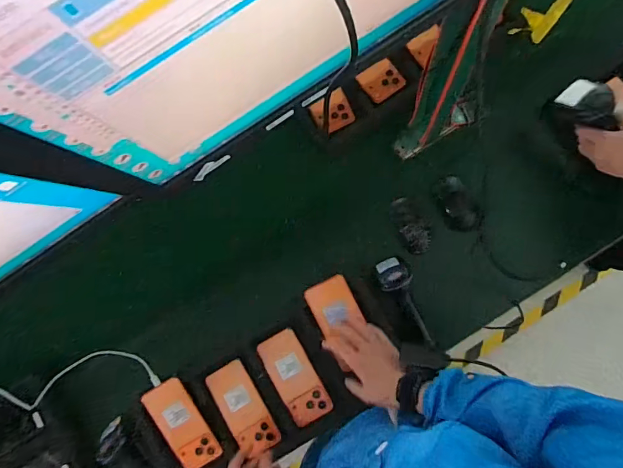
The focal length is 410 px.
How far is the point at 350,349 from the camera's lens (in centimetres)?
66.9

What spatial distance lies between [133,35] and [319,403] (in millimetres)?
659

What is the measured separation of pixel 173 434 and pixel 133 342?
0.178 m

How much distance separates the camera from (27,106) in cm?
20.6

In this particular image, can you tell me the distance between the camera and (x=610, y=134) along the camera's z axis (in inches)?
25.67

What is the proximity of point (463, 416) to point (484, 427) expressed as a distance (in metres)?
0.028

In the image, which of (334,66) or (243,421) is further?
(243,421)

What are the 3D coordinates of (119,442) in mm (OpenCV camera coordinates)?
(-345, 378, 750)

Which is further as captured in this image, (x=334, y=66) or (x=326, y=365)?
(x=326, y=365)

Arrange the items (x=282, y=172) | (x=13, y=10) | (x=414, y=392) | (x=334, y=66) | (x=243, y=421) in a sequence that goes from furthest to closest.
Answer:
(x=282, y=172), (x=243, y=421), (x=414, y=392), (x=334, y=66), (x=13, y=10)

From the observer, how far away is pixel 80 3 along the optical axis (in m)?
0.172

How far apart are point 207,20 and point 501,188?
2.375 feet

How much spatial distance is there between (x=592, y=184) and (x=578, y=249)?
0.411ft

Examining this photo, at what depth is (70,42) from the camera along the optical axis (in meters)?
0.186

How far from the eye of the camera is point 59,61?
192 mm

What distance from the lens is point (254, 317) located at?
0.760 meters

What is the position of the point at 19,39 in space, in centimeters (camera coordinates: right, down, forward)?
(-11.9, -7.9, 17.1)

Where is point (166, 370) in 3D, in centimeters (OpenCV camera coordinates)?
(-26.0, 24.6, 74.5)

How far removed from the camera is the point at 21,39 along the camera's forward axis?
0.564 feet

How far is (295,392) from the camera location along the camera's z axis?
727 millimetres

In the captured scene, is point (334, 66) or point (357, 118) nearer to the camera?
point (334, 66)

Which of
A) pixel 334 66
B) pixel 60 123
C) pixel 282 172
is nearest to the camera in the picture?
pixel 60 123

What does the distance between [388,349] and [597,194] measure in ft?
1.571
